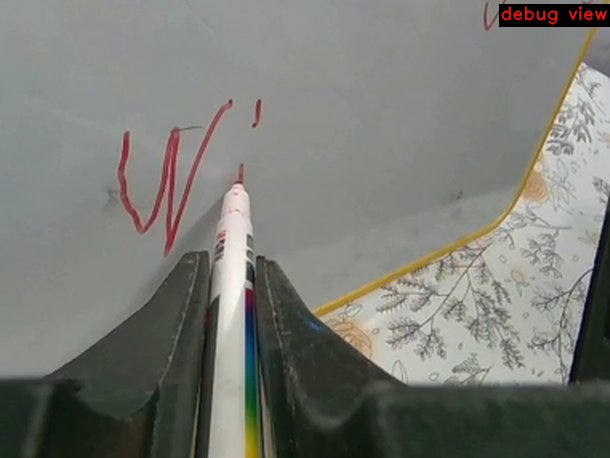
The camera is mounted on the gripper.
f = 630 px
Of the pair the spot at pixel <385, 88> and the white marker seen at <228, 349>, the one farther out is the spot at pixel <385, 88>.
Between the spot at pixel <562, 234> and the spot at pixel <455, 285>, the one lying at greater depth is the spot at pixel <562, 234>.
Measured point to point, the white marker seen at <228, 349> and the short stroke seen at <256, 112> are 9.2 cm apart.
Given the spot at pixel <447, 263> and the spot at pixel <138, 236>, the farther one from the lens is the spot at pixel <447, 263>.
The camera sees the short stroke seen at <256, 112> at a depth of 18.2 cm.
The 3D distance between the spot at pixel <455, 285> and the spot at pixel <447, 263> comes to 1.6 cm.
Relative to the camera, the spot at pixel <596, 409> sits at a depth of 3.5 cm.
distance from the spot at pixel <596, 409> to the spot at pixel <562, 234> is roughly 44.4 cm
